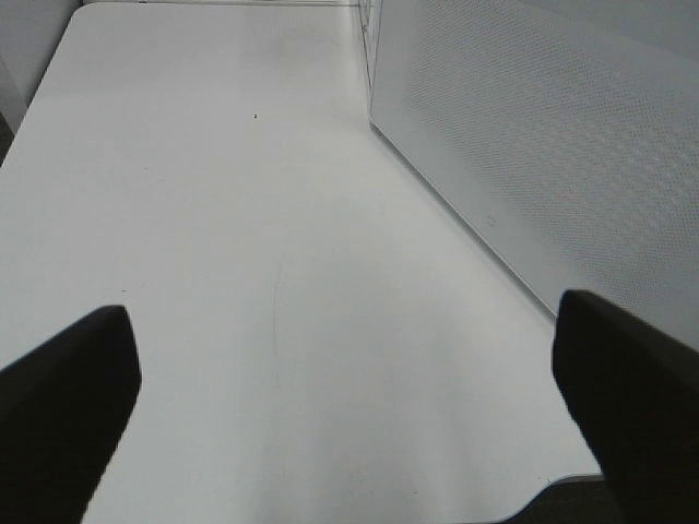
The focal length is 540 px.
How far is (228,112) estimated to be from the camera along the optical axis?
552mm

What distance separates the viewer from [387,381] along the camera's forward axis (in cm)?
37.2

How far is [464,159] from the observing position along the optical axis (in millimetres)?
424

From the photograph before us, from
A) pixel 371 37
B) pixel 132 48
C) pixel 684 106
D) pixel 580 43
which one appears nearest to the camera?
pixel 684 106

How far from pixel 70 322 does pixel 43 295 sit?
0.04 metres

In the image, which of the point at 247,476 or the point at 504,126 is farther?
the point at 504,126

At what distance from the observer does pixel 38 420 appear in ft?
0.28

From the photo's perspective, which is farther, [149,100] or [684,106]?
[149,100]

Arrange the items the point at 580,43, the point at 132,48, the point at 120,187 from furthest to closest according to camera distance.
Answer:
the point at 132,48 > the point at 120,187 > the point at 580,43

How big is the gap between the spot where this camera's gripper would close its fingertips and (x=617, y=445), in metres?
0.05

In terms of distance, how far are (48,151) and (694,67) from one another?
0.51 meters

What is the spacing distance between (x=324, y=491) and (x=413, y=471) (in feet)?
0.18

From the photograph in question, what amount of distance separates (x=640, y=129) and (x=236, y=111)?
1.271ft

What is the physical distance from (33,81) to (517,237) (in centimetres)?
51.4

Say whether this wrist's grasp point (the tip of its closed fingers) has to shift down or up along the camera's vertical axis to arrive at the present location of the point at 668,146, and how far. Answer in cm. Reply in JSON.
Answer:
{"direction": "up", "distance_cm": 7.7}

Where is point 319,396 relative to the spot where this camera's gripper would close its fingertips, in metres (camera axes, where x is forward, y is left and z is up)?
(0.242, 0.019, -0.075)

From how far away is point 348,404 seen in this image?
0.36 metres

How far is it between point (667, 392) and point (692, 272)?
0.23 metres

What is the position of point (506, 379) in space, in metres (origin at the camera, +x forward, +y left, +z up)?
(0.377, -0.110, -0.098)

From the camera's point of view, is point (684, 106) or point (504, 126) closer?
point (684, 106)

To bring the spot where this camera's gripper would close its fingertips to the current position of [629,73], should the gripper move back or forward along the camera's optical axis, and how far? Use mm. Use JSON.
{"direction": "forward", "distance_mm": 155}

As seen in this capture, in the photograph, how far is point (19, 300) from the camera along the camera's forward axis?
0.40 metres

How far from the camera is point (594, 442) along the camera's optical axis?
0.11 meters

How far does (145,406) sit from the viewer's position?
35.3 centimetres

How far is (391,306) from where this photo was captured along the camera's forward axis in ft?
1.35

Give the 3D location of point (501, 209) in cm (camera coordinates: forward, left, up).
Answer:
(40.6, -11.6, 2.2)

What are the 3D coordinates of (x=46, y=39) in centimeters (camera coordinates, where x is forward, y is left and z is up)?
(60.2, 33.3, 22.0)
